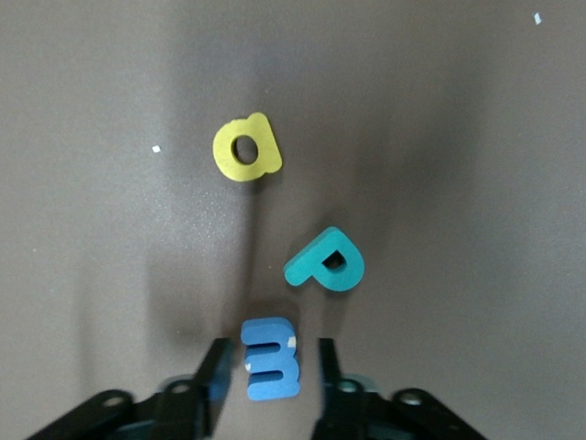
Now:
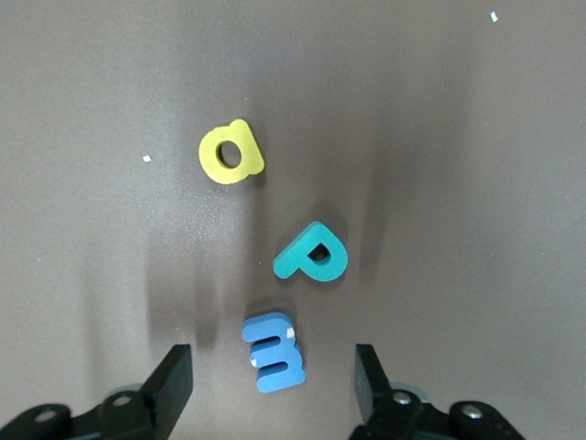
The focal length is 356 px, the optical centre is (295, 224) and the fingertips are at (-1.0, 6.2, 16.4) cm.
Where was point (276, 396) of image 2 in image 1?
[265, 405]
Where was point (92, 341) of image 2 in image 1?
[86, 340]
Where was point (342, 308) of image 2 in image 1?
[353, 319]
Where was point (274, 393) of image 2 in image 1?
[263, 402]
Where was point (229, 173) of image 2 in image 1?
[243, 170]
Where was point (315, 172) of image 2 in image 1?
[334, 174]
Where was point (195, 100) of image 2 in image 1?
[212, 89]
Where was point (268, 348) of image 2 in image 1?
[266, 354]
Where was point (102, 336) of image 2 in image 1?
[97, 335]
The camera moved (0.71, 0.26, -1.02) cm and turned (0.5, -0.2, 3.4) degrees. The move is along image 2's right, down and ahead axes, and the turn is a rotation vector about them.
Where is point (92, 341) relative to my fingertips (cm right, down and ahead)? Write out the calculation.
In image 1: (86, 340)
Lens distortion: small
With the camera's turn undone = (86, 340) rotated by (-0.5, 0.2, -3.4) degrees = (94, 355)
Shift in y = 355 - 341 = 14 px
Pixels from centre = 355 - 224 = 131 px
Depth = (focal length · move down - pixels from centre · move ahead) / shift = (356 · 0.26 - 131 · (-1.02)) / 14 = (92.56 - (-133.62)) / 14 = 226.18 / 14 = 16.2 cm
Right of the camera ≈ -9.4 cm
Down from the camera ≈ 5.4 cm
Offset = (right, down, depth) - fingertips = (-9.4, 5.4, 16.2) - (-1.0, 6.2, 16.4) = (-8.4, -0.8, -0.2) cm
Between the fingers? no
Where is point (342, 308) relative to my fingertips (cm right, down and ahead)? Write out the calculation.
In image 1: (353, 319)
Lens distortion: small
With the camera's turn undone = (353, 319) rotated by (-0.5, 0.2, -3.4) degrees = (360, 319)
Shift in x = 360 - 342 = 18 px
Pixels from centre = 360 - 295 = 65 px
Depth = (focal length · move right - pixels from centre · move ahead) / shift = (356 · 0.71 - 65 · (-1.02)) / 18 = (252.76 - (-66.3)) / 18 = 319.06 / 18 = 17.7 cm
Right of the camera = (x - centre x) · depth / focal length = (342 - 295) · 17.7 / 356 = 2.3 cm
Down from the camera = (y - centre y) · depth / focal length = (308 - 224) · 17.7 / 356 = 4.2 cm
Offset = (right, down, depth) - fingertips = (2.3, 4.2, 17.7) - (-1.0, 6.2, 16.4) = (3.3, -2.0, 1.3) cm
Between the fingers? no
